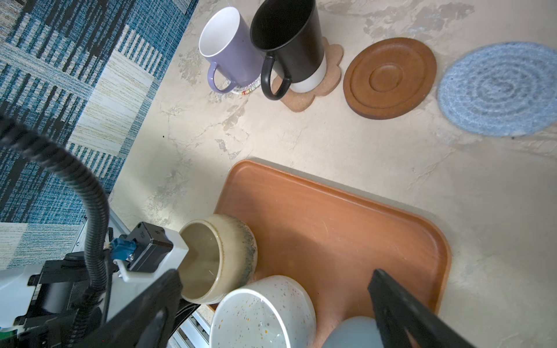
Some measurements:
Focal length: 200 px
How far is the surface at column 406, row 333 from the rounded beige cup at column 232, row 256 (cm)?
18.3 cm.
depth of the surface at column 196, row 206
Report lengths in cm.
38.0 cm.
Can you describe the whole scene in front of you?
You are looking down at a pale, marbled tabletop with an orange-brown tray, several cups and mugs, and some coasters. A few of the cups are at or over the near edge of the tray, close to your gripper, while two mugs stand further back near the coasters. A blue and white patterned rug is visible on the floor to the left.
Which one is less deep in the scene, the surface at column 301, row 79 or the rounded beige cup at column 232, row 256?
The rounded beige cup at column 232, row 256.
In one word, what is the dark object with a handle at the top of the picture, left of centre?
Mug
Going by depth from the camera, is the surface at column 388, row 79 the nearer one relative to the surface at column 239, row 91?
Yes.
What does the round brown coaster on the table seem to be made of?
It seems to be made of wood.
